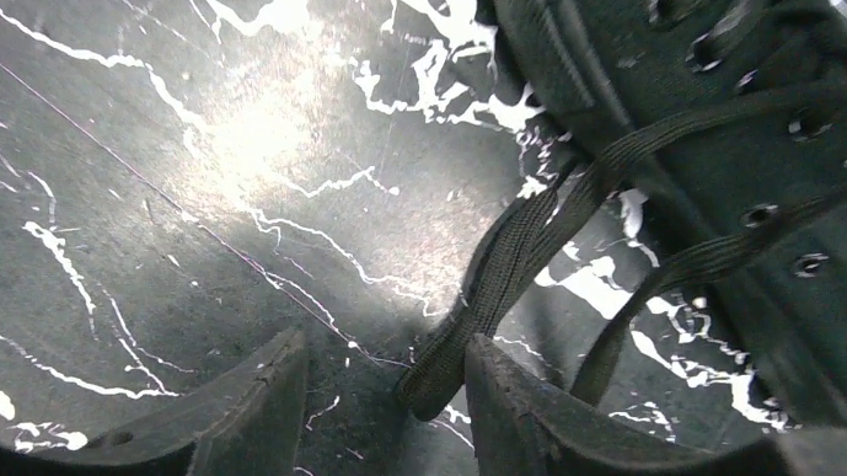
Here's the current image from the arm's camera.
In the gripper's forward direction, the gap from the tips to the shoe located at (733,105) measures 1.5 inches.
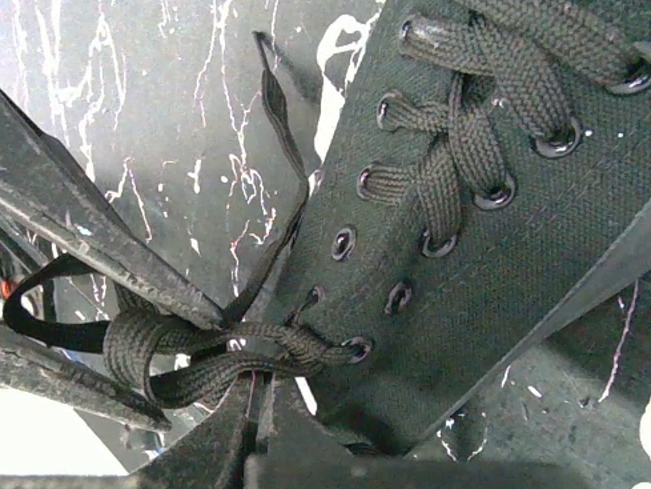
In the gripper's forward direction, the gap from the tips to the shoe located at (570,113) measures 0.5 inches.
